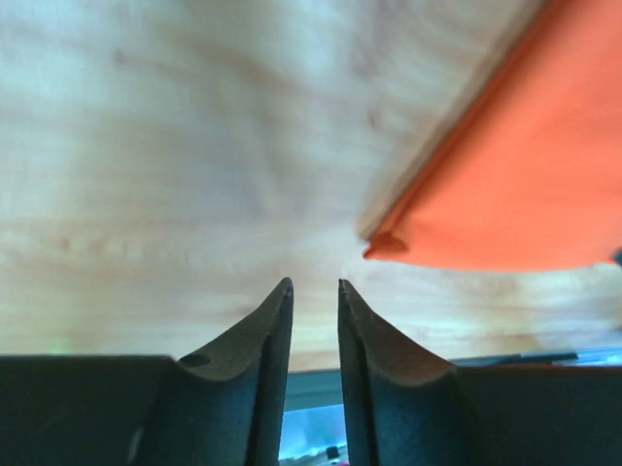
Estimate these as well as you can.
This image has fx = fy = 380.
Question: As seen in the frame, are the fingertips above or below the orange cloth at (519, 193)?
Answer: below

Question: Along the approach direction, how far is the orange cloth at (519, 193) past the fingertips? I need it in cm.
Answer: 5.2cm

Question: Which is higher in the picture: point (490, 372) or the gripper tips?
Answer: the gripper tips

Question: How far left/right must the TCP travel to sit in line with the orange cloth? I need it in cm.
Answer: 9.8cm to the right

